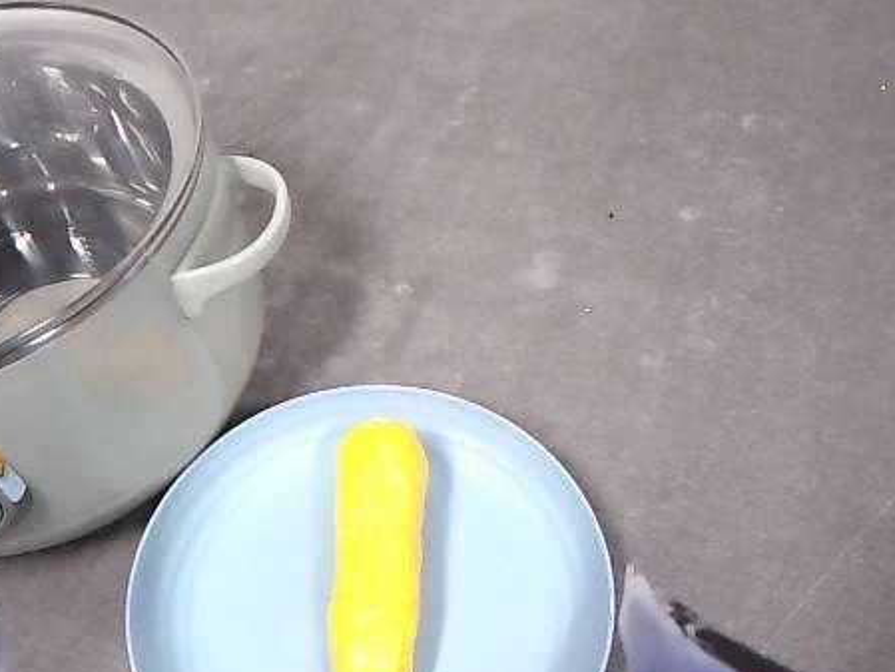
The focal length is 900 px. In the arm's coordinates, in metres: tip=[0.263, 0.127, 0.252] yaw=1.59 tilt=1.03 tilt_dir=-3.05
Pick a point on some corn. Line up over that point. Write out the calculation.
Corn: pixel (379, 567)
Where the gripper would land: below the picture
Gap right in the picture ≈ 0.003 m
Gap up in the picture ≈ 0.118 m
Picture right, in the arm's axes = (cos(yaw), sin(yaw)) = (cos(1.59), sin(1.59)) = (-0.019, 1.000)
Picture up, in the arm's axes = (-sin(yaw), cos(yaw)) = (-1.000, -0.019)
Move = gap right · picture right + gap up · picture up = 0.003 · (-0.019, 1.000) + 0.118 · (-1.000, -0.019) = (-0.118, 0.001) m
Target = tip + move = (0.263, 0.127) + (-0.118, 0.001) = (0.145, 0.128) m
Length of the move = √((-0.118)² + 0.001²) = 0.118 m
Already lined up (within 0.02 m)? 0.118 ≥ 0.02, so no
